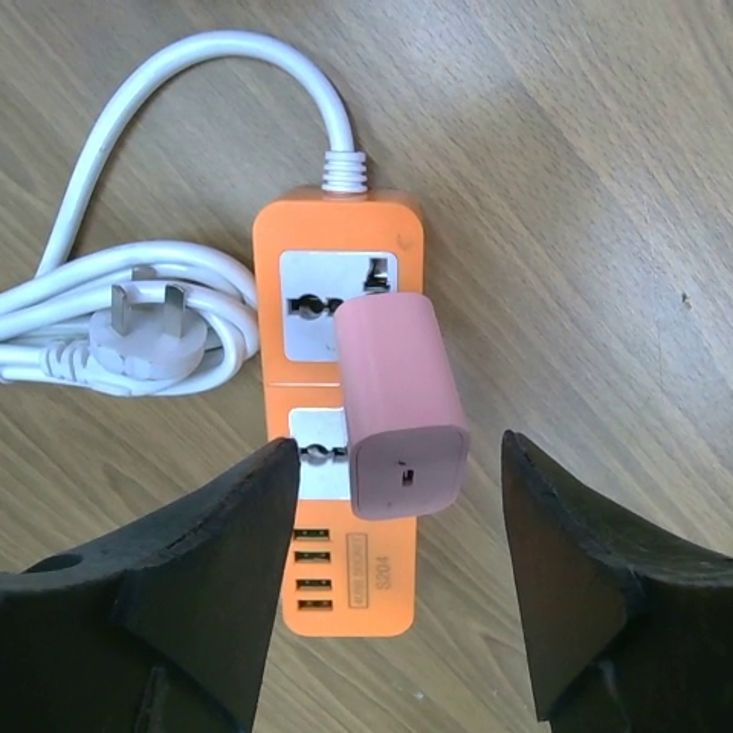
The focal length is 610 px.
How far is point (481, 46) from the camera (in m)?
0.177
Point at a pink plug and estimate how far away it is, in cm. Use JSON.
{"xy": [405, 416], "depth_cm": 13.8}
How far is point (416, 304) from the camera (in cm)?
15.8
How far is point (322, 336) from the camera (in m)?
0.177
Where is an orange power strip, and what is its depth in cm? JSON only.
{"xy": [327, 251], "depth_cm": 16.8}
